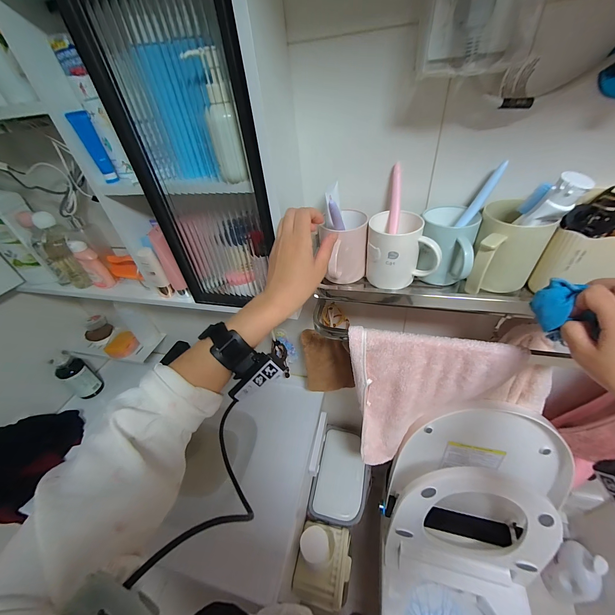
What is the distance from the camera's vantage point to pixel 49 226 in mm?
579

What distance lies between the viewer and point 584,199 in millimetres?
363

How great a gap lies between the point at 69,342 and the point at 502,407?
161.0 cm

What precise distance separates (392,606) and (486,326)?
0.81 m

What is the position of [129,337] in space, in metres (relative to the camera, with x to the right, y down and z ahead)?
(-0.537, 0.090, 0.818)

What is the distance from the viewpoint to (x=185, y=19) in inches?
13.36

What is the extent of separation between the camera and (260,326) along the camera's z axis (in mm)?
315

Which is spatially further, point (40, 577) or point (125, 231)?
point (125, 231)

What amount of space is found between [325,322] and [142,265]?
39.3 centimetres

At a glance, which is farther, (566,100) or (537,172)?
(537,172)

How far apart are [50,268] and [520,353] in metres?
0.97

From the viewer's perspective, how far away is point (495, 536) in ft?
2.55

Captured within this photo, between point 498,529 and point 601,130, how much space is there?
98.3 centimetres

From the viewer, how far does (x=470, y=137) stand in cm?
36.5

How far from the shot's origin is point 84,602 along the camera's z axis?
0.16m

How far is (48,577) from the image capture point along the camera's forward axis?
0.16m

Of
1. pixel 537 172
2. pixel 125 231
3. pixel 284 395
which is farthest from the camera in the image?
pixel 284 395

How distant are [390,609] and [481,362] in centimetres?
80.7

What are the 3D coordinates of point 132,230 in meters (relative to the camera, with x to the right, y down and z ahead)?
(-0.337, -0.148, 0.521)

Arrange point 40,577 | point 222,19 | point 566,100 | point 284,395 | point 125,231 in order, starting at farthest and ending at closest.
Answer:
point 284,395
point 125,231
point 566,100
point 222,19
point 40,577

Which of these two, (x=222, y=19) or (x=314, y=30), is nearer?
(x=222, y=19)

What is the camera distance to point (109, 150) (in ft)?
1.47

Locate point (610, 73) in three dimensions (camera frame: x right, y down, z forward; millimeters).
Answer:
(327, -253, 293)
